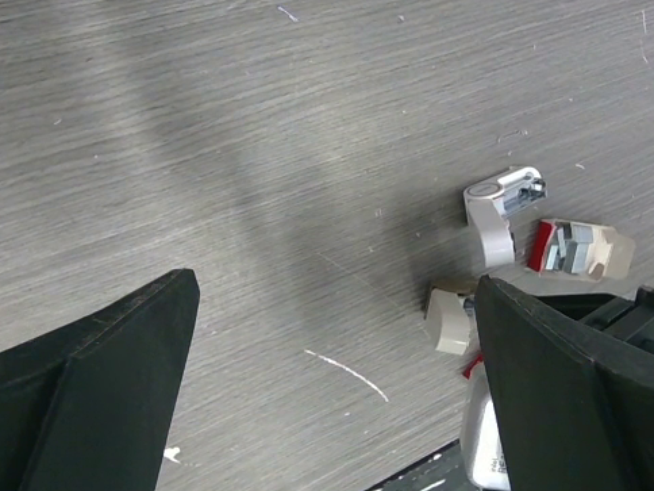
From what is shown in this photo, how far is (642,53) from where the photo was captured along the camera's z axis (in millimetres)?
378

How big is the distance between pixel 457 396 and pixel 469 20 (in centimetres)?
26.1

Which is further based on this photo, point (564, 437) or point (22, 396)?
point (564, 437)

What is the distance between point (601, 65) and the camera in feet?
1.20

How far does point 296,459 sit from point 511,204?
21.8 cm

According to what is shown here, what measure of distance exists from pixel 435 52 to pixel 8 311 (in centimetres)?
26.7

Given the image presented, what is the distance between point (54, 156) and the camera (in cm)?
24.6

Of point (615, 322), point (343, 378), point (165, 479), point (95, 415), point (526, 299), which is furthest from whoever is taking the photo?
point (343, 378)

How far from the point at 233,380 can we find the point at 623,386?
0.880 ft

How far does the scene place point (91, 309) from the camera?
0.27 meters

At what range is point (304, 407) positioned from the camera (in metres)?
0.34

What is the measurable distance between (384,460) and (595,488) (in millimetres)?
324

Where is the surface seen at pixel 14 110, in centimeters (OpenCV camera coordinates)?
(-13.9, -6.0, 23.4)

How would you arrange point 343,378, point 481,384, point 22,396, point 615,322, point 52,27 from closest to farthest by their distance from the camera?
point 22,396
point 481,384
point 52,27
point 615,322
point 343,378

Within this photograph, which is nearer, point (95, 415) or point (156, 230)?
point (95, 415)

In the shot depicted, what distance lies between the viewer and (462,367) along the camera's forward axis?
388 millimetres

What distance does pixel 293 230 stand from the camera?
30.5cm

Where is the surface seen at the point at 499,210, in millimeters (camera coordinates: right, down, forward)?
(111, -23, 337)

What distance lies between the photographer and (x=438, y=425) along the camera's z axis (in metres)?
0.39

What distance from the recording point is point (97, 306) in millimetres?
273

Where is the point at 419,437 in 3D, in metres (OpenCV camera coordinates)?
(0.068, 0.139, 0.389)

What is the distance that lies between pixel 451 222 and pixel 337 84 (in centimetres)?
12.1

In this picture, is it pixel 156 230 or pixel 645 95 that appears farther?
pixel 645 95
